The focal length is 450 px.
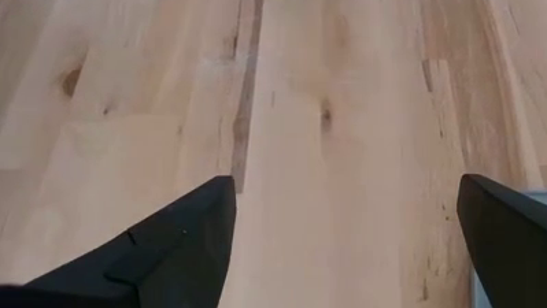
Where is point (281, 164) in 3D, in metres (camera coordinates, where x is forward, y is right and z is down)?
(0.276, 0.006, 0.006)

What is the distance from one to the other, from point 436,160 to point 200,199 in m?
0.204

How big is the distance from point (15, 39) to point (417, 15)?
1.020ft

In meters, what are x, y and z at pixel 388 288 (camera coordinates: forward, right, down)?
(0.236, 0.061, 0.071)

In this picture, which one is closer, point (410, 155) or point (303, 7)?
point (410, 155)

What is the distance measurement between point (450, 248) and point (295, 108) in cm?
12.8

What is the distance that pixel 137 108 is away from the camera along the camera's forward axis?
12.24 inches

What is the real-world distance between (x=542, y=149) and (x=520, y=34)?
92mm

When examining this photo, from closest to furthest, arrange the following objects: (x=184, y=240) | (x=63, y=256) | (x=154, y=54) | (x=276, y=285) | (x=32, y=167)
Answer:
(x=184, y=240) → (x=276, y=285) → (x=63, y=256) → (x=32, y=167) → (x=154, y=54)

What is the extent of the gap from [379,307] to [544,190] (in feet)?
0.384

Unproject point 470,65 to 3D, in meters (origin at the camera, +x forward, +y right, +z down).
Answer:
(0.290, 0.135, -0.061)

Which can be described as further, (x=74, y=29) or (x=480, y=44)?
(x=74, y=29)

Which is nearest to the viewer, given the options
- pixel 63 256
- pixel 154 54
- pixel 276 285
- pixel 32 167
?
pixel 276 285

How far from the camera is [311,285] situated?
24.2 cm

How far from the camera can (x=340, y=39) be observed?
31.5cm

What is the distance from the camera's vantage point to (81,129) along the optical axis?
310 millimetres

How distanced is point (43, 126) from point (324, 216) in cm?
20.2

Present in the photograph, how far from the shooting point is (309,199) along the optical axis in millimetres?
264

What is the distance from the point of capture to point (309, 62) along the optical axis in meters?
0.309

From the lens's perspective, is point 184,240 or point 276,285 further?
point 276,285

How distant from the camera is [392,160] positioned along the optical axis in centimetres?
26.7

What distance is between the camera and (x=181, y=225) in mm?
80

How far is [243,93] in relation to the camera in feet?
0.999
